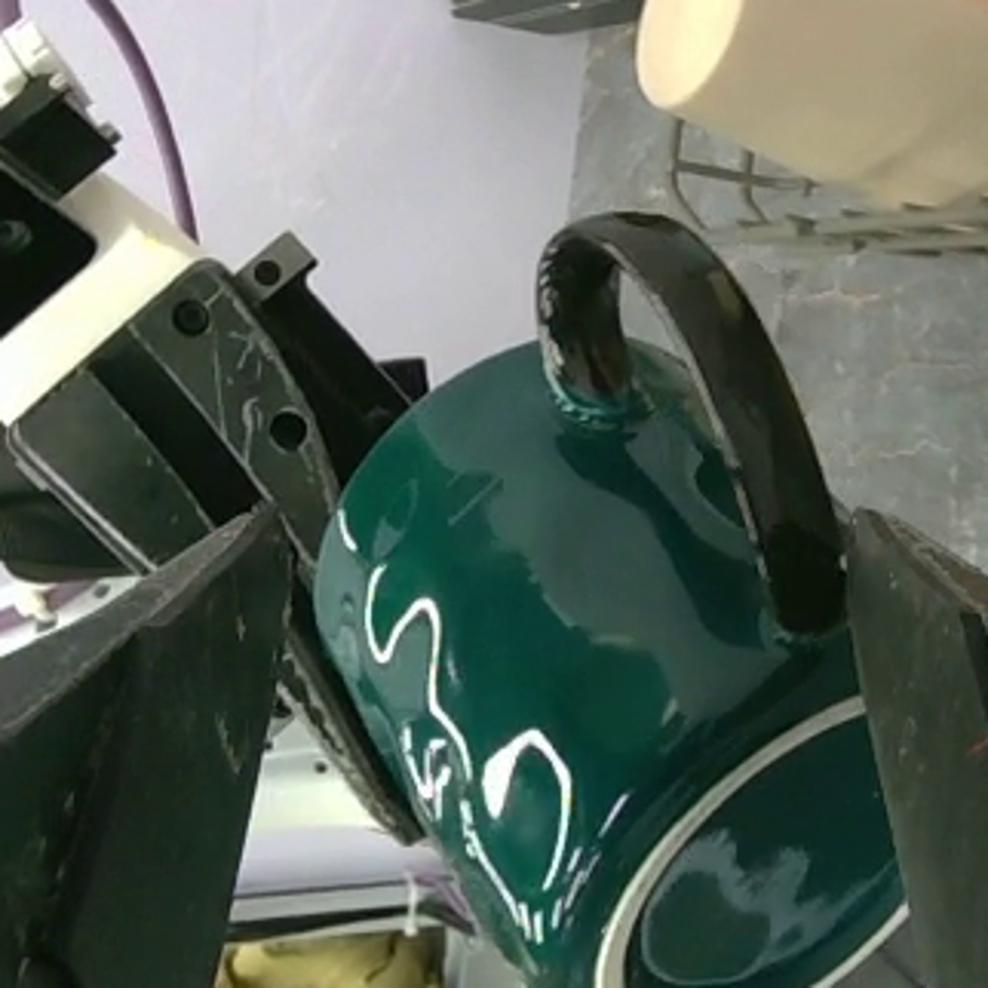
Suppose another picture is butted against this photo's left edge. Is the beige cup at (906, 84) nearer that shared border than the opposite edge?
No
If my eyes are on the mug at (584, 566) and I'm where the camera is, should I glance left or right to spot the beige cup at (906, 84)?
Right
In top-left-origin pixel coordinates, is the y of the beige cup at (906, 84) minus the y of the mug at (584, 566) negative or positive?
Negative
